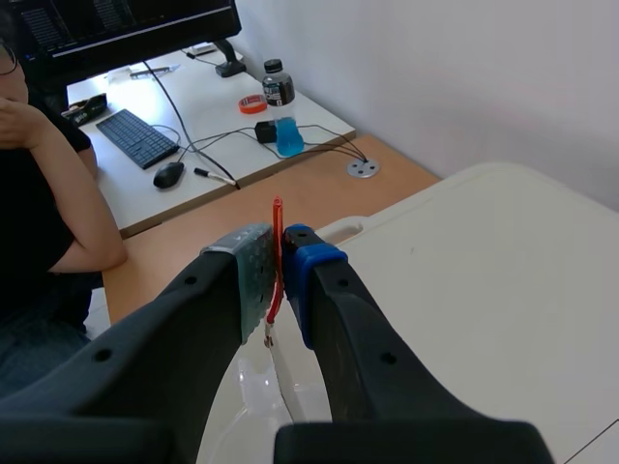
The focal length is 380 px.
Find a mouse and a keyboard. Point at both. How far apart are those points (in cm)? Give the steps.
Mouse: pixel (168, 174), depth ~ 91.9 cm
Keyboard: pixel (140, 142), depth ~ 107.7 cm
Offset across the image ~ 18.4 cm
Depth offset = 107.7 - 91.9 = 15.8 cm
Distance = sqrt(offset across the image**2 + depth offset**2) = sqrt(18.4**2 + 15.8**2) = 24.3 cm
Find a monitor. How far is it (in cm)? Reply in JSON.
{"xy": [72, 41], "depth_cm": 102.7}
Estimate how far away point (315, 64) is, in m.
1.065
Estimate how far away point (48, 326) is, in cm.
90.6
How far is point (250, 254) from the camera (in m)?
0.110
